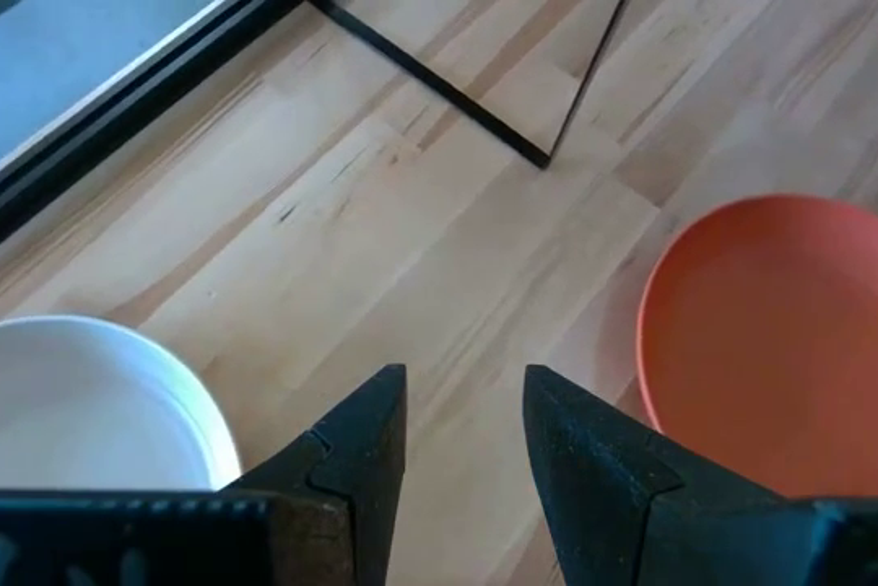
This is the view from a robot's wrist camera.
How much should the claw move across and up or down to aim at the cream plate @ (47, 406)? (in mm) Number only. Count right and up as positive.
-206, -90
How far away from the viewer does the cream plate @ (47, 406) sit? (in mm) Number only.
270
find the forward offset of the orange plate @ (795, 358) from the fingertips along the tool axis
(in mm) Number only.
168
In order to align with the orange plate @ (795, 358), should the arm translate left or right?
right
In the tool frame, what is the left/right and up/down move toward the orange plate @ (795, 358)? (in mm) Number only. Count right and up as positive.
198, -77
